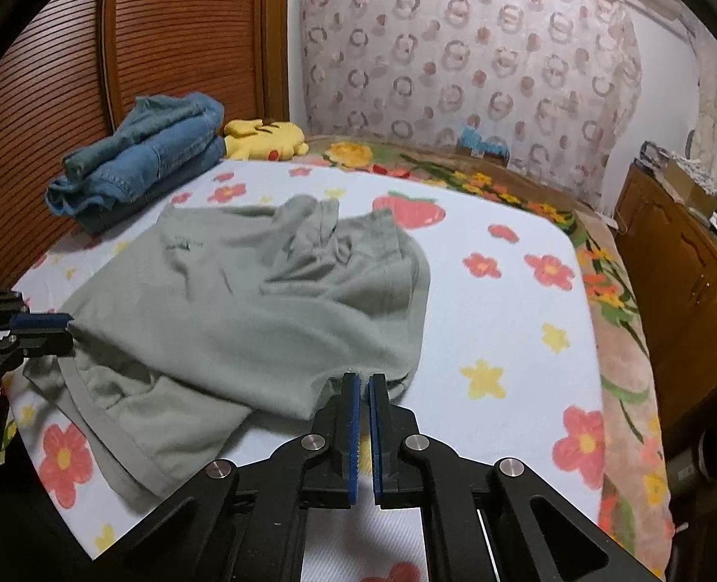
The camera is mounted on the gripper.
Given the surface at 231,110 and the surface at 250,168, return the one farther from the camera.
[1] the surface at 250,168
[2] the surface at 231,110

2

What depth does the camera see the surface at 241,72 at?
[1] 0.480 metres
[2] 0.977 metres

2

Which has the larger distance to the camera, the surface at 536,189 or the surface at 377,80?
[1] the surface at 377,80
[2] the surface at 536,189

1

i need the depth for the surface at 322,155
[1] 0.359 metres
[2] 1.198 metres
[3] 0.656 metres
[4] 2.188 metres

2

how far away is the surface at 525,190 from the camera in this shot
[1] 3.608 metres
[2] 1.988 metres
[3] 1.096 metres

3

